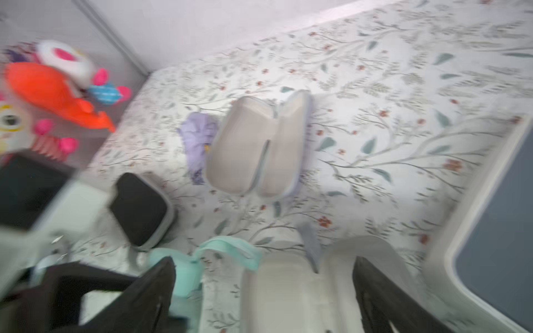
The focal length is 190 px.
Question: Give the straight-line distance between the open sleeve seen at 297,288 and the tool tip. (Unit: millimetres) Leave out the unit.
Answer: 154

